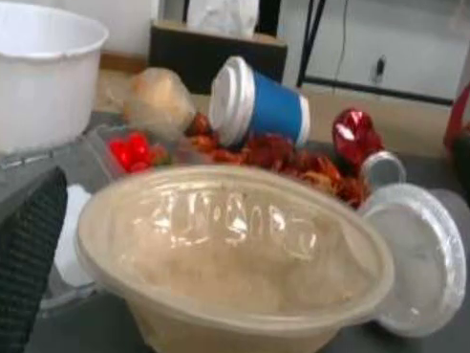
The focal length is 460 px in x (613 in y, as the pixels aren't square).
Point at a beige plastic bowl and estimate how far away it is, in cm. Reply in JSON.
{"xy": [240, 269], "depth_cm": 33.6}
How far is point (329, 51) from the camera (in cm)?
290.3
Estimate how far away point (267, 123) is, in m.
0.56
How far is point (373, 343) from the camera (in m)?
0.33
